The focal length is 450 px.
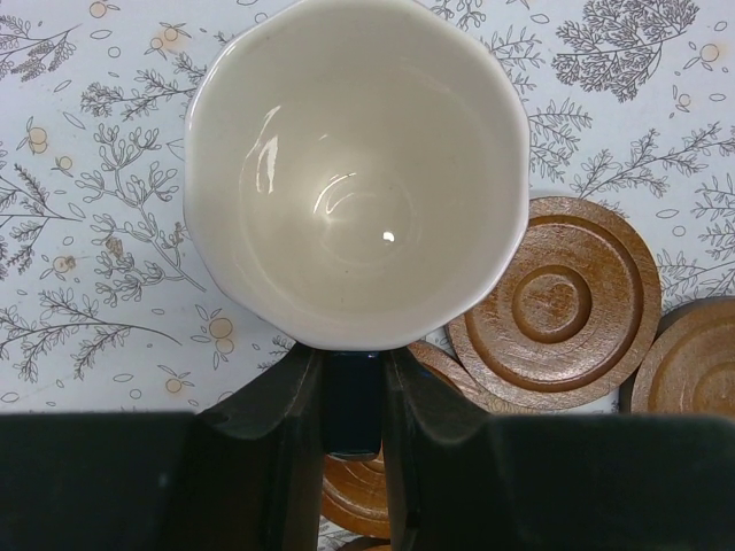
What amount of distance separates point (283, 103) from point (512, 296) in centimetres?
16.0

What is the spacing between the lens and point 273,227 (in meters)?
0.12

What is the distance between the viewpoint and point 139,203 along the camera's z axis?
240mm

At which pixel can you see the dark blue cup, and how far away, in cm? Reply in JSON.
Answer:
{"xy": [357, 172], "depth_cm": 12.9}

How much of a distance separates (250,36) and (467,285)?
0.253 feet

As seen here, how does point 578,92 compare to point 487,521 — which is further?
point 578,92

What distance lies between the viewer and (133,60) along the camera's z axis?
0.23m

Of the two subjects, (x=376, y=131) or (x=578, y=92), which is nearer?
(x=376, y=131)

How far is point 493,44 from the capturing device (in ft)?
0.75

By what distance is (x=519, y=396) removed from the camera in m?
0.23

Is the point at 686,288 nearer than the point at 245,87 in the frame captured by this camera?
No

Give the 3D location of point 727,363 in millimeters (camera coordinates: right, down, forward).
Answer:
(192, 44, 232)

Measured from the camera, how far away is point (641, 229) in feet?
0.77

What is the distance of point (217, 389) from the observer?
247mm

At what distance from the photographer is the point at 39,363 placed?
0.25 metres

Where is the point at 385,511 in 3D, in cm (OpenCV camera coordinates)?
(0.5, 4.0, 7.7)

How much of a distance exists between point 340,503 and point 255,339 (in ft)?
0.32

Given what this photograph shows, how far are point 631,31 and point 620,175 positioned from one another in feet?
0.24
